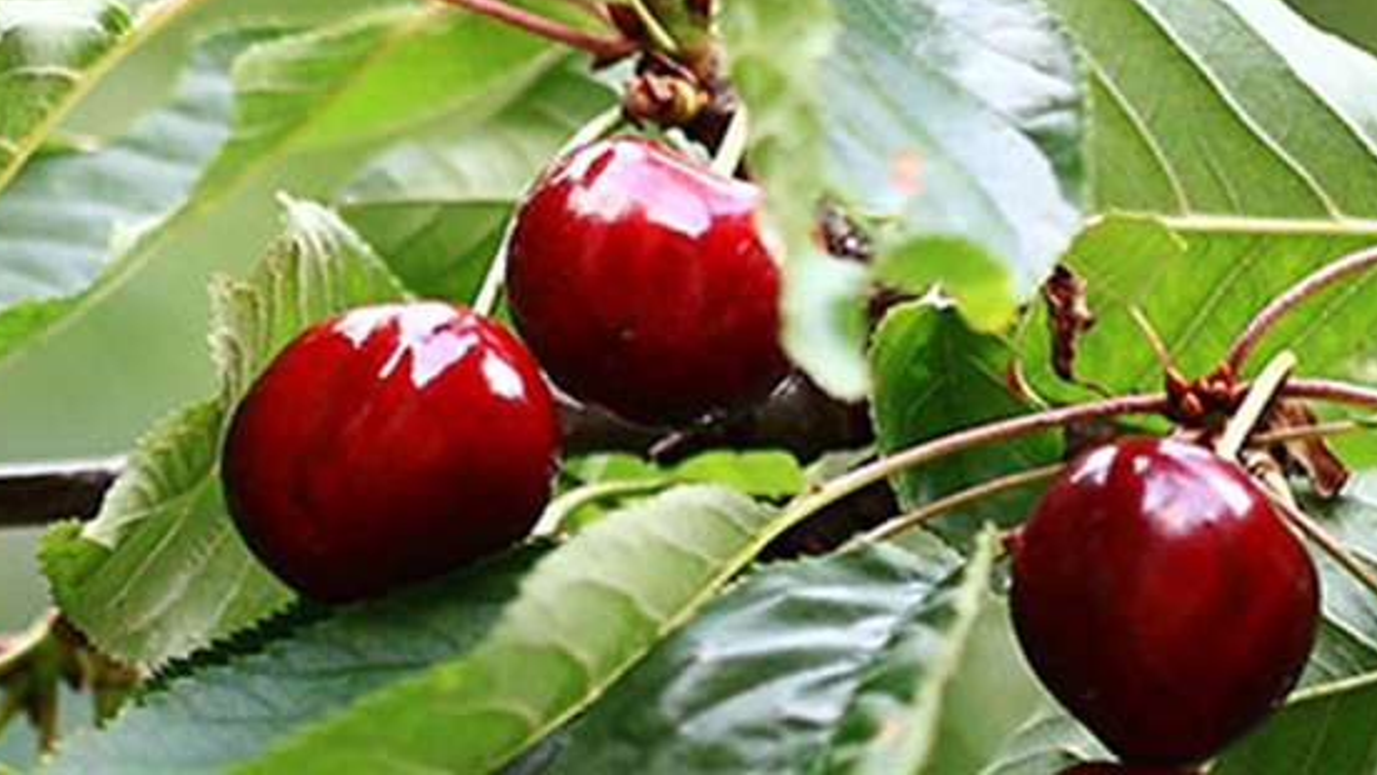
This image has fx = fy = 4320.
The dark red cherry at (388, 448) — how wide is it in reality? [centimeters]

2.3cm.

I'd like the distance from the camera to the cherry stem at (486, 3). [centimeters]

32.9cm.

